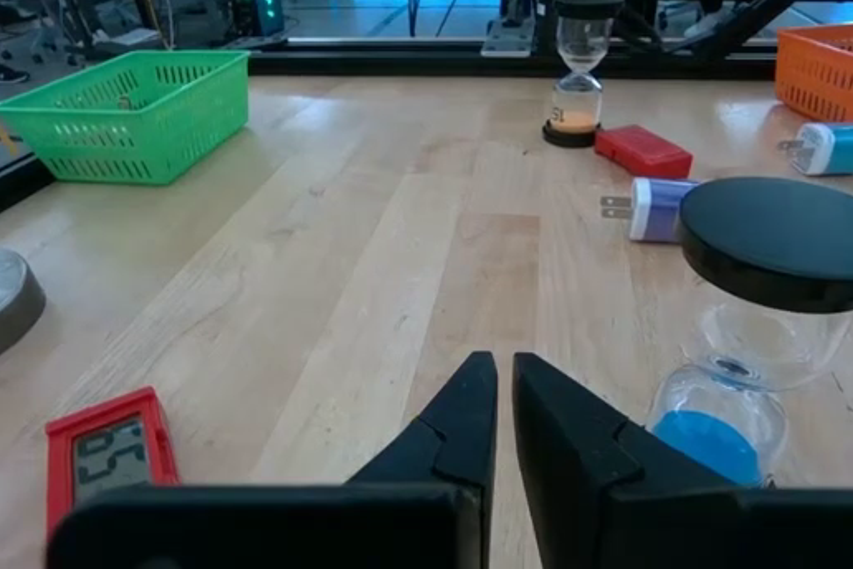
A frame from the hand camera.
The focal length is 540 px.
[request] If a divider is placed between the blue-sand hourglass and the red digital clock, on which side of it in the image does the blue-sand hourglass end up, left or right?
[reply] right
[request] If a photographer sorted just the blue-sand hourglass and the red digital clock into near and far layers, would the blue-sand hourglass go in the background or the foreground?
[reply] the foreground
[request] A time-of-flight sensor at the camera times light round trips. Which gives the longer round trip: the blue-sand hourglass or the red digital clock?
[reply] the red digital clock
[request] To crop the blue-sand hourglass out of the photo while keeping the red digital clock, which edge should you trim from: top or bottom?
[reply] top
[request] Which side of the blue-sand hourglass, left or right from the camera's view, is farther from the red digital clock for a hand to reach in?
[reply] right
[request] If a banner gradually covered the image from the bottom up, which of the red digital clock or the blue-sand hourglass would be hidden first?
[reply] the red digital clock
